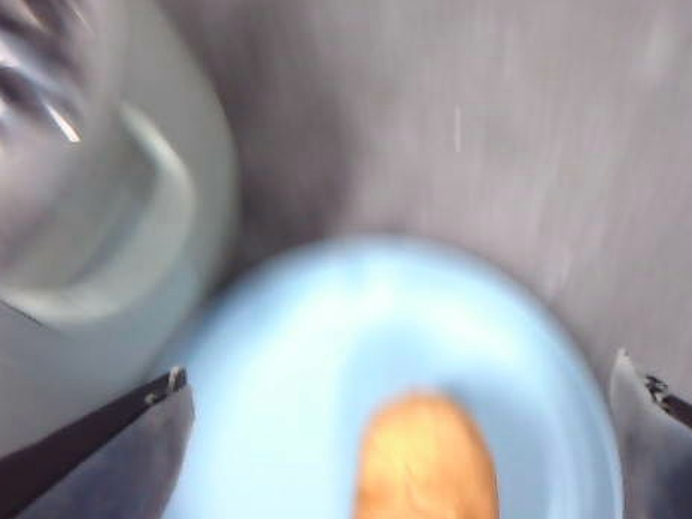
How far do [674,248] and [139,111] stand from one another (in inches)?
9.14

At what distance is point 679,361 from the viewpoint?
280 millimetres

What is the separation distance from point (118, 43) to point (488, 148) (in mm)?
180

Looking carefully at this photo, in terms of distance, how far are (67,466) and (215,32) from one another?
1.105 ft

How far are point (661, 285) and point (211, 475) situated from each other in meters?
0.216

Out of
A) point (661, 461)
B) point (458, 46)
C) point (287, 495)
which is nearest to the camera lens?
point (661, 461)

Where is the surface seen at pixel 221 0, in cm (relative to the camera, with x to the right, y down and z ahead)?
(-7.1, -14.9, 39.6)

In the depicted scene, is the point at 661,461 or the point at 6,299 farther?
the point at 6,299

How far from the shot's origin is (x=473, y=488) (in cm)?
22.8

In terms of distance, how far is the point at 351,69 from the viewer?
1.195 feet

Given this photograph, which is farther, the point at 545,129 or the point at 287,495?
the point at 545,129

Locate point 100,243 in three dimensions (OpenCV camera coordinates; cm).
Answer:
(-7.9, -0.5, 22.6)

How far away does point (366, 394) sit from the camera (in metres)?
0.300

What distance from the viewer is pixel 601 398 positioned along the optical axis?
0.864 ft

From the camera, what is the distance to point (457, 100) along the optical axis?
0.346 m

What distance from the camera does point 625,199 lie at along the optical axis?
0.309 m

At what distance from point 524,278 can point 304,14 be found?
0.642 feet

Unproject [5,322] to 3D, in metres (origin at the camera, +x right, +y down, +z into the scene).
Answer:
(-0.105, 0.020, 0.221)

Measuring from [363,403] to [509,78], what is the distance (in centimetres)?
18.2

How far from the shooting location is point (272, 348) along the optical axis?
1.023ft

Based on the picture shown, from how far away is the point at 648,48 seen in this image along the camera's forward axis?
33.4cm

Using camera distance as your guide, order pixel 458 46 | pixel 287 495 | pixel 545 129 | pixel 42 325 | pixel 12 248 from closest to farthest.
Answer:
pixel 12 248 → pixel 42 325 → pixel 287 495 → pixel 545 129 → pixel 458 46

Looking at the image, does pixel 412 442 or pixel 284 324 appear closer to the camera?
pixel 412 442
